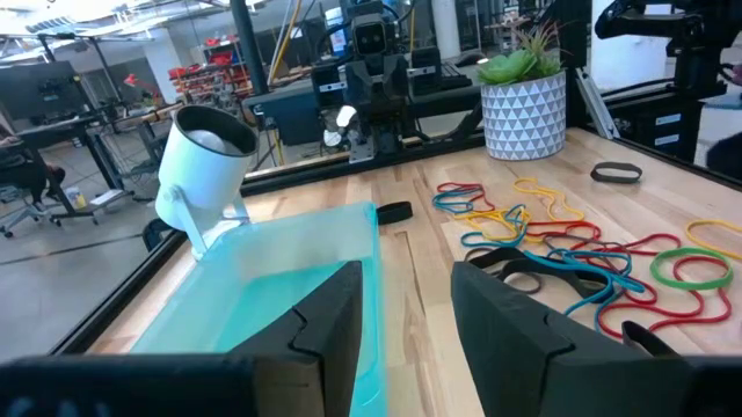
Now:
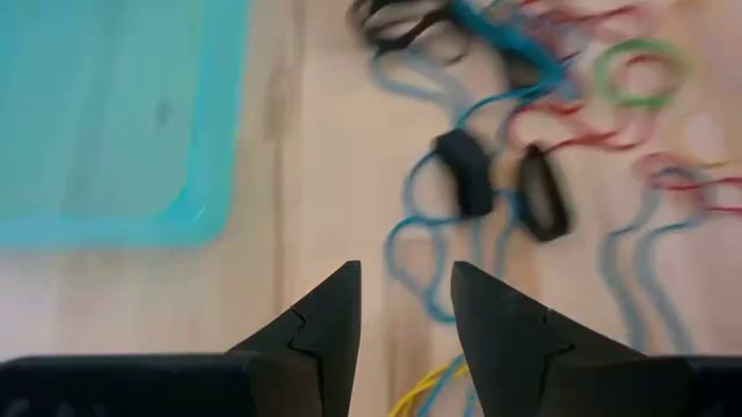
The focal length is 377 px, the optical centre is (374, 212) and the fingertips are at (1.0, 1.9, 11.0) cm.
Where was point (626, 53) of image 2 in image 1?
[673, 259]
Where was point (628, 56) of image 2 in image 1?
[676, 260]
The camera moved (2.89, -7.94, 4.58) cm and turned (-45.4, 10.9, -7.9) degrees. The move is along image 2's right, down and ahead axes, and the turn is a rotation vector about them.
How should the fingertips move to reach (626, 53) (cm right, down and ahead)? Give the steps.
Same point in image 1: (673, 259)
Lens distortion: small
With the camera's turn undone = (673, 259) rotated by (45.4, -10.9, 7.9) degrees = (625, -23)
Disparity in y = -23 - 53 = -76 px
Pixels from centre = -23 - 212 = -235 px
Depth = (focal length * move down - pixels from centre * move ahead) / disparity = (377 * (-7.94) - (-235) * 4.58) / (-76) = (-2993.38 - (-1076.3)) / (-76) = -1917.08 / (-76) = 25.2 cm
Right of the camera: about 17.2 cm
Down from the camera: about -10.7 cm
From the fingertips = (right, down, depth) - fingertips = (17.2, -10.7, 25.2) - (1.0, 1.9, 11.0) = (16.2, -12.6, 14.2) cm
Would closing now pinch that exact spot? no
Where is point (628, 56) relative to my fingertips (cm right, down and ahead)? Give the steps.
Same point in image 1: (676, 260)
Lens distortion: small
With the camera's turn undone = (676, 260) rotated by (45.4, -10.9, 7.9) degrees = (627, -21)
Disparity in y = -21 - 56 = -77 px
Pixels from centre = -21 - 212 = -233 px
Depth = (focal length * move down - pixels from centre * move ahead) / disparity = (377 * (-7.94) - (-233) * 4.58) / (-77) = (-2993.38 - (-1067.14)) / (-77) = -1926.24 / (-77) = 25.0 cm
Right of the camera: about 17.2 cm
Down from the camera: about -10.5 cm
From the fingertips = (right, down, depth) - fingertips = (17.2, -10.5, 25.0) - (1.0, 1.9, 11.0) = (16.2, -12.4, 14.0) cm
Would closing now pinch that exact spot? no
